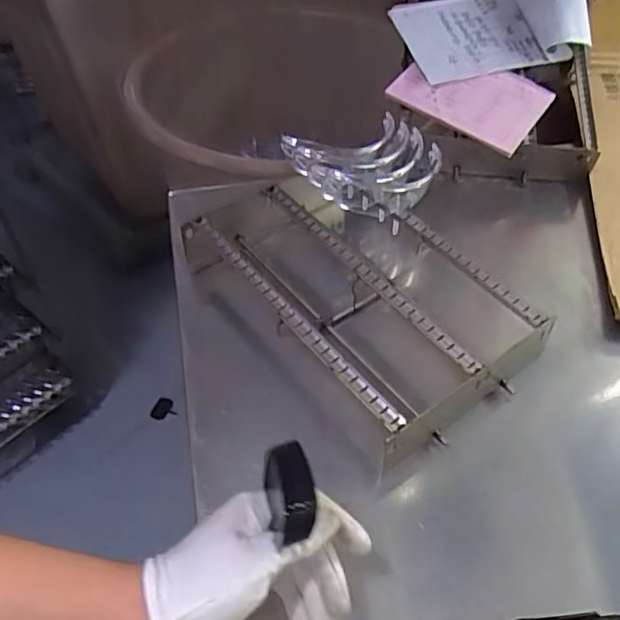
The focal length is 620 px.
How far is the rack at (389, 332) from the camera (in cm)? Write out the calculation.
Edge pixels: (214, 188), (446, 444)
Actual size ≈ 34.4 cm
Size in the image = √((446 - 214)² + (444 - 188)²) = 345 px
Distance = focal length · actual size / size in the image = 620 · 34.4 / 345 = 61.8 cm
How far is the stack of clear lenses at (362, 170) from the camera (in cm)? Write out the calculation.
Edge pixels: (282, 152), (442, 153)
Actual size ≈ 17.1 cm
Size in the image = √((442 - 282)² + (153 - 152)²) = 160 px
Distance = focal length · actual size / size in the image = 620 · 17.1 / 160 = 66.3 cm
